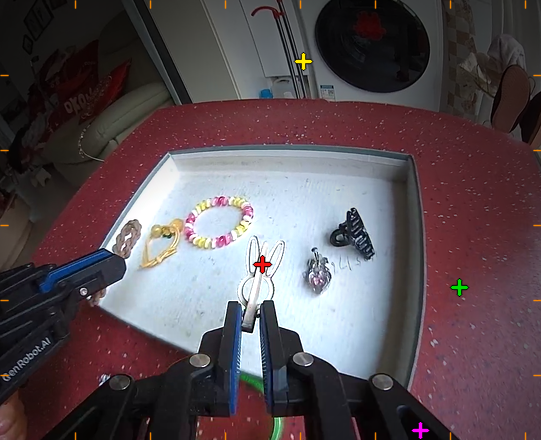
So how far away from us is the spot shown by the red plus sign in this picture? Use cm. ~14.3 cm
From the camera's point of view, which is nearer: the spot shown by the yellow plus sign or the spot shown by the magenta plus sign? the spot shown by the magenta plus sign
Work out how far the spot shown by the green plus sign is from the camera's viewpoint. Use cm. ~16.5 cm
